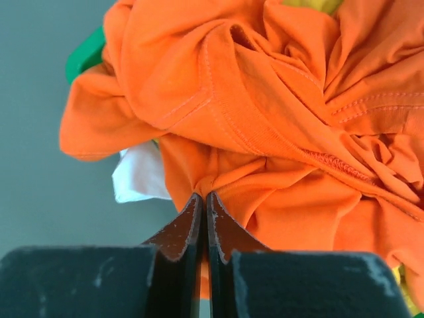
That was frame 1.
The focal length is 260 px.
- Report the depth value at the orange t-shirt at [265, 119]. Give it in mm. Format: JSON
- {"value_mm": 148}
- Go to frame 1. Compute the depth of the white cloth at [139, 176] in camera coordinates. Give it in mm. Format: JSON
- {"value_mm": 181}
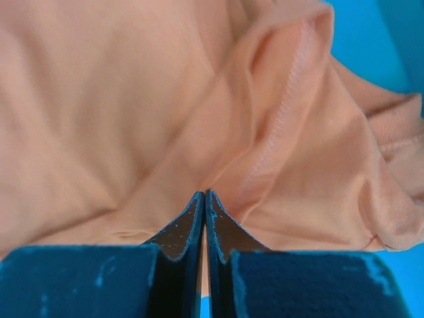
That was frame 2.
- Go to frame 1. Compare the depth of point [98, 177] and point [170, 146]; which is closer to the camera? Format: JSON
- {"value": "point [170, 146]"}
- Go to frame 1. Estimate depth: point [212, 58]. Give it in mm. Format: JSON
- {"value_mm": 150}
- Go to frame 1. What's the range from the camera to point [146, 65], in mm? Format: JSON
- {"value_mm": 167}
